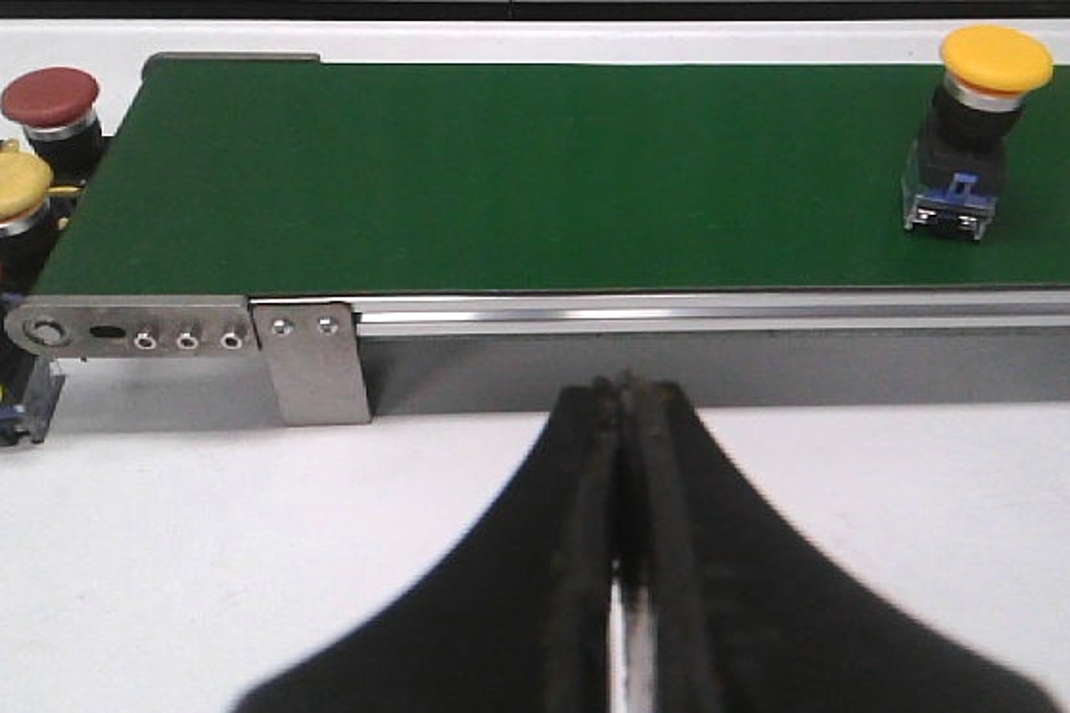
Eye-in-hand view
When pixel columns are numbered from the right, which object has the smaller column index, the red button at column 56, row 96 or the yellow button at column 992, row 58? the yellow button
Which half of the photo should I crop off to keep the red button at column 56, row 96, right or left? right
